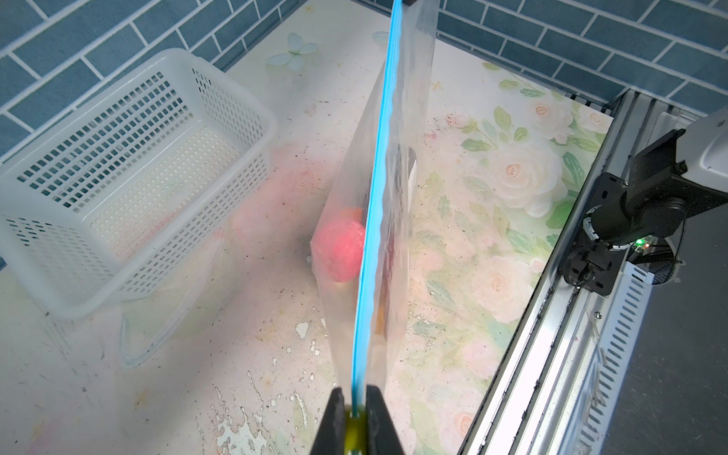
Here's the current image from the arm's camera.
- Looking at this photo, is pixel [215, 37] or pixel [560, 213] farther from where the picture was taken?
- pixel [215, 37]
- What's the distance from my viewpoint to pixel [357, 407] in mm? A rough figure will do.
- 78 mm
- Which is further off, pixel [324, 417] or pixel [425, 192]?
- pixel [425, 192]
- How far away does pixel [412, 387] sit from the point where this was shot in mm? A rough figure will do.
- 336 mm
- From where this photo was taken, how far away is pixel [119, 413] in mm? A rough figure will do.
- 314 mm
